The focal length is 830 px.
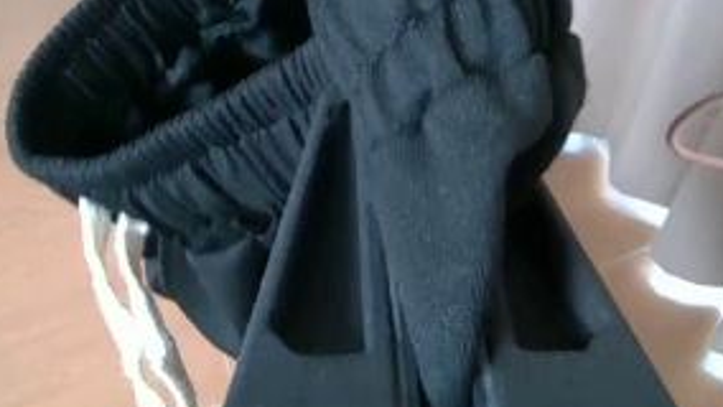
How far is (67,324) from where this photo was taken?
1.43 m

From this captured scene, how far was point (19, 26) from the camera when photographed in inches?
75.27

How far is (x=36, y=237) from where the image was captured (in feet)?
5.04

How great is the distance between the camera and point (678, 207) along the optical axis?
4.679ft

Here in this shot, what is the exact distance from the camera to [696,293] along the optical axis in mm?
1498

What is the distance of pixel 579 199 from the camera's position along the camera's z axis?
1583 mm

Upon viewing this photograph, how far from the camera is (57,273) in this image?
1.49m

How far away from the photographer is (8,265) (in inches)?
58.89

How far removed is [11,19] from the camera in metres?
1.93
